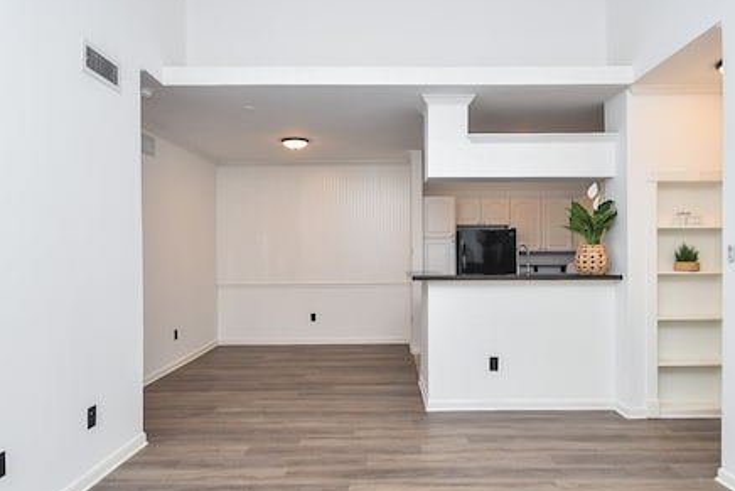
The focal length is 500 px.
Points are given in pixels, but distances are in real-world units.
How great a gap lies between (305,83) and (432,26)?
48.7 inches

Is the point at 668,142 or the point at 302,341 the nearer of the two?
the point at 668,142

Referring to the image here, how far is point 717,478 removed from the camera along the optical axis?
8.45 ft

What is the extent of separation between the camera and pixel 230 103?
409cm

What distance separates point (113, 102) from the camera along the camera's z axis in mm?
3052

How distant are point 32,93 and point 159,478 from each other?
2075mm

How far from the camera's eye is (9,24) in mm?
2249

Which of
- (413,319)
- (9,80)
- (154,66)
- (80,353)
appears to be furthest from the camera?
(413,319)

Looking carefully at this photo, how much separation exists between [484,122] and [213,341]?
451cm

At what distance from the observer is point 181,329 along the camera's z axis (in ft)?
19.0

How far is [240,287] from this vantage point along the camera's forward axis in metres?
6.95

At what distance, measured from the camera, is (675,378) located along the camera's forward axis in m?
3.67

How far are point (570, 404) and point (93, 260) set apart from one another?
11.4 ft

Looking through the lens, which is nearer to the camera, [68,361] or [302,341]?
[68,361]

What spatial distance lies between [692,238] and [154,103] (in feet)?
14.4

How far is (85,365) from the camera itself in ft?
9.14

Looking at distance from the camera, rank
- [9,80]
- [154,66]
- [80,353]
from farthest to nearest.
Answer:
1. [154,66]
2. [80,353]
3. [9,80]

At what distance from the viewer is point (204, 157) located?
6.46m

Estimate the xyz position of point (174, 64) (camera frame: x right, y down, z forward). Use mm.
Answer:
(-1414, -1337, 3775)

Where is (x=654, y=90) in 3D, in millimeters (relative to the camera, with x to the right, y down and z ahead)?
(2126, -1145, 3502)

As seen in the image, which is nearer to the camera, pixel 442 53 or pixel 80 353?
pixel 80 353

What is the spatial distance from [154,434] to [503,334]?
2.64 m

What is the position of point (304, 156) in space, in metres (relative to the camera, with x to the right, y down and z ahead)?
(-0.79, -1.15, 6.43)
